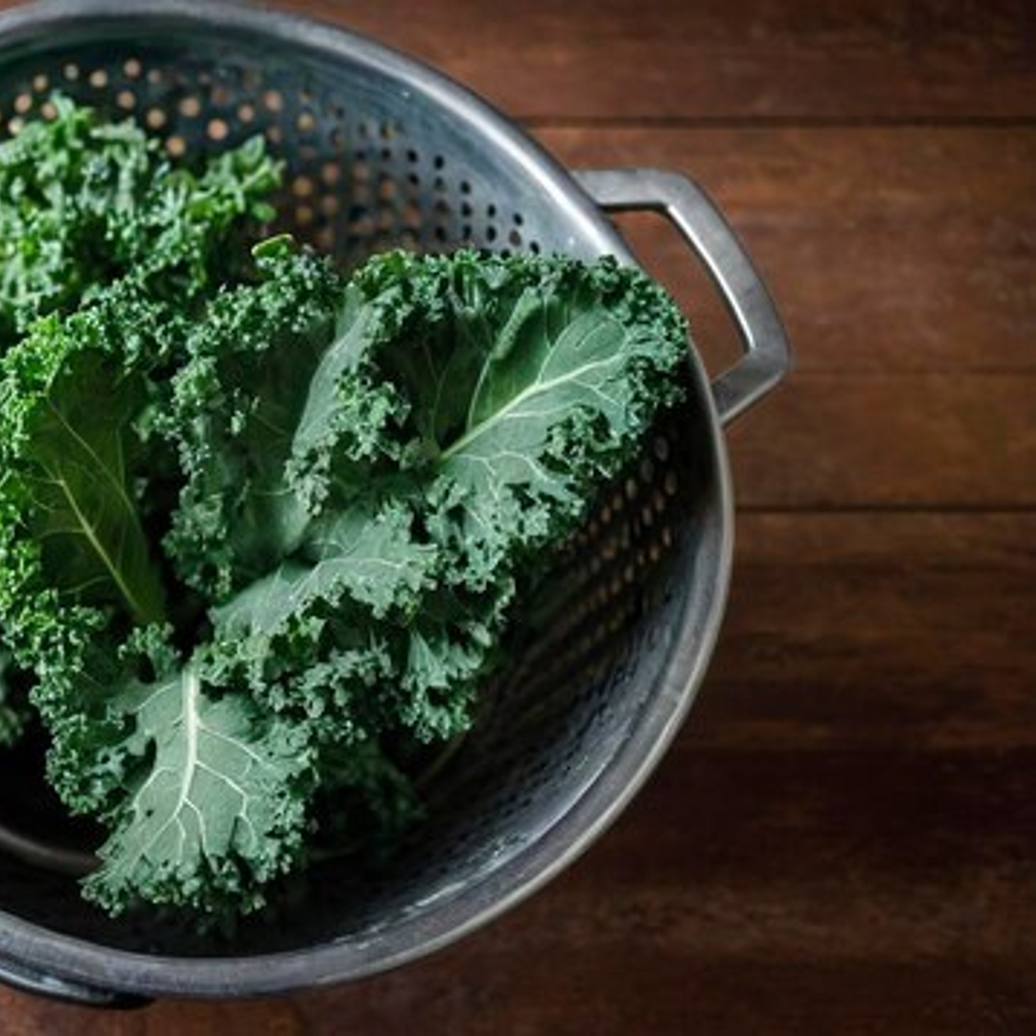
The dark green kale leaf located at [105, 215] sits 30.5 in from the camera.
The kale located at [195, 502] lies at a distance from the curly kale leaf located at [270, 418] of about 1.2 in.
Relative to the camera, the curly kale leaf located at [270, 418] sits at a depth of 28.1 in.
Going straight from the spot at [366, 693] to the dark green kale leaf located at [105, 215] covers 6.2 in.
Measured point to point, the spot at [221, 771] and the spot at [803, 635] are 10.0 in apart.
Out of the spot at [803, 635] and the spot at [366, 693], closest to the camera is the spot at [366, 693].
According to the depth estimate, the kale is 28.6 in from the camera.
